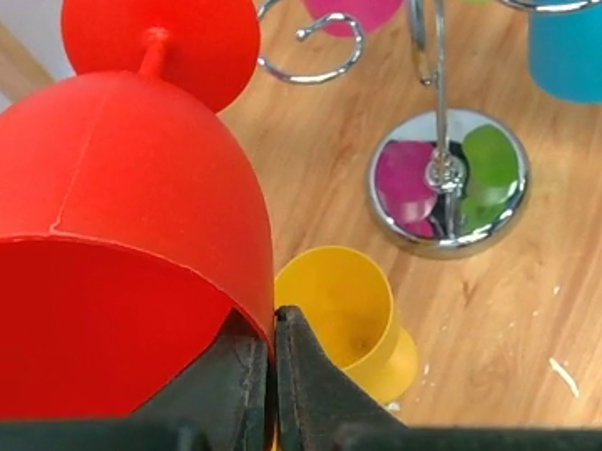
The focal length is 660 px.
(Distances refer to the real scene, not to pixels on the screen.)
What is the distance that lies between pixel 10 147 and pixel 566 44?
35.0 cm

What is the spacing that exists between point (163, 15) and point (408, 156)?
40.1 centimetres

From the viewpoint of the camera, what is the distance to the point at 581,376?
0.516m

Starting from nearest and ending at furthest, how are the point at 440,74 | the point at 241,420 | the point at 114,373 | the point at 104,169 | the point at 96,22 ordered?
the point at 241,420 → the point at 104,169 → the point at 114,373 → the point at 96,22 → the point at 440,74

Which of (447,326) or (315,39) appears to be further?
(315,39)

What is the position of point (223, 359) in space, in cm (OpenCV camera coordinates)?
(-1.2, 2.1, 10.2)

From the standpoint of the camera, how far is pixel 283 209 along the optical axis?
646 millimetres

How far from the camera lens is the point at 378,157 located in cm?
62.2

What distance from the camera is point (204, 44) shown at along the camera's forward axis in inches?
9.46

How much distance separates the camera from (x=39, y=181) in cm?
10.5

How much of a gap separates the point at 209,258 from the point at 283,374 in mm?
25

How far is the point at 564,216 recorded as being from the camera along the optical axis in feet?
1.873

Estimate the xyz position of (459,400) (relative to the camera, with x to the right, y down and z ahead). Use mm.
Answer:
(128, 142, 533)

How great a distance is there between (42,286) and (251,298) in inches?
2.76

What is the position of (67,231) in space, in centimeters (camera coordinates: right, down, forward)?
(-3.5, 0.1, 9.5)

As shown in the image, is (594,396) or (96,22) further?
(594,396)

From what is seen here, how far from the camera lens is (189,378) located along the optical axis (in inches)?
3.71

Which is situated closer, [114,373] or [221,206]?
[221,206]

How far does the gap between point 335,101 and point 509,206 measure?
21.5 centimetres

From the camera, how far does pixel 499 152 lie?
0.585 m

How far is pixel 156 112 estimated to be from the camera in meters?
0.134

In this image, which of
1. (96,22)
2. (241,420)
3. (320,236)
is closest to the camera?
(241,420)

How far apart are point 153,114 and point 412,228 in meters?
0.468
